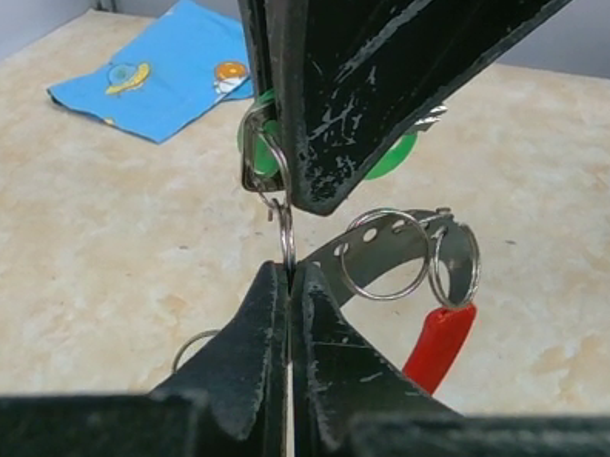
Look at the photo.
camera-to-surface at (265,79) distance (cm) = 13
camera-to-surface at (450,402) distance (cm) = 38
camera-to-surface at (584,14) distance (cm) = 69
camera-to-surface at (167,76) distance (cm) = 69
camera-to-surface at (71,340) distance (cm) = 43
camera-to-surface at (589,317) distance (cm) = 42
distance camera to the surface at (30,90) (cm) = 71
